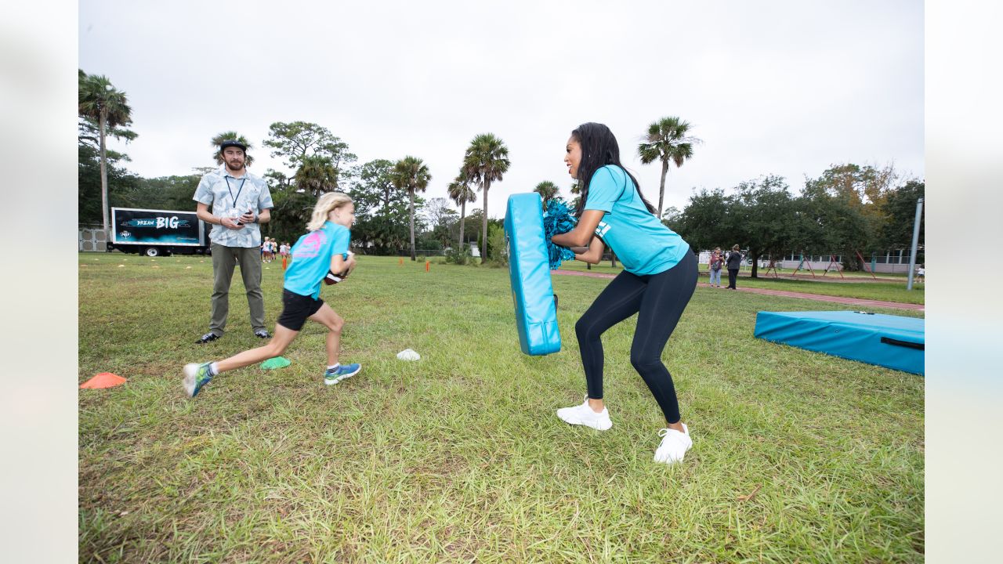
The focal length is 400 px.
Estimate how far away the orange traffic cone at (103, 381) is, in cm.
316.0
